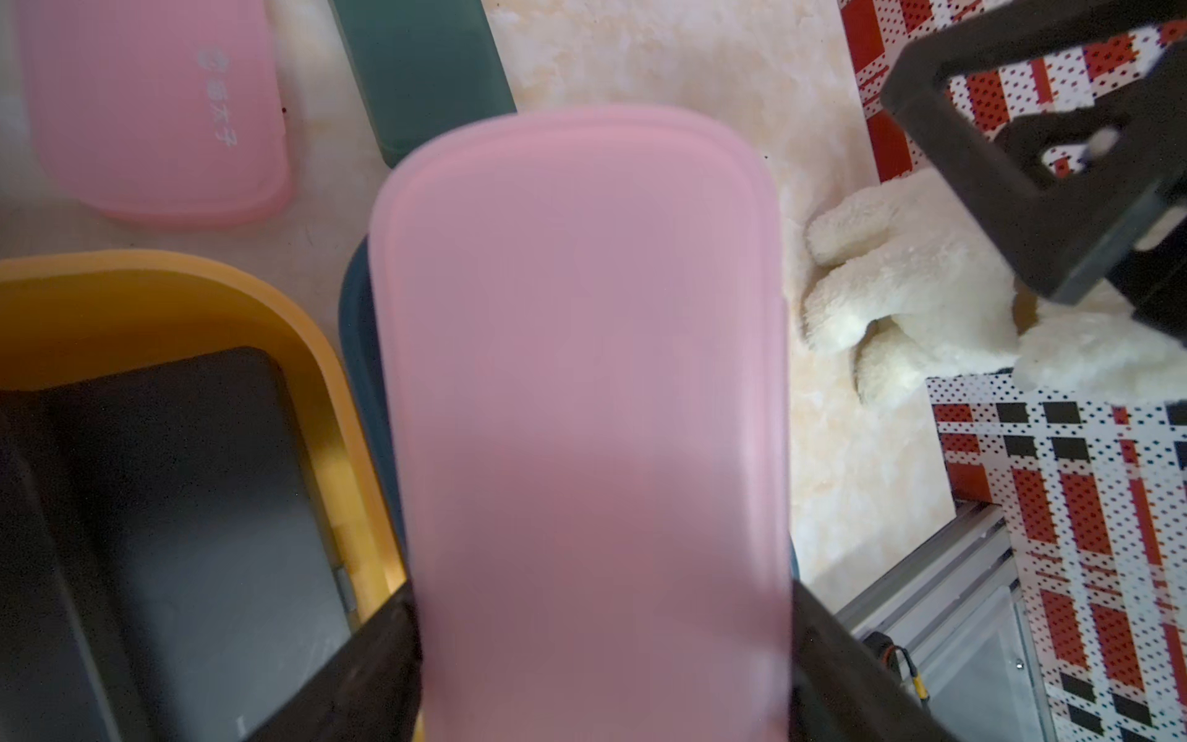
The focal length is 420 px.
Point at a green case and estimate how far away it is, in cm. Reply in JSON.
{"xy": [422, 52], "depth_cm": 19.9}
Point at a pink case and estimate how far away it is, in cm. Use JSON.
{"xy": [150, 78], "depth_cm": 16.1}
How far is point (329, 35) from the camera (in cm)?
20.2
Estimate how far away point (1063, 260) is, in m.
0.089
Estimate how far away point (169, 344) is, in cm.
15.1
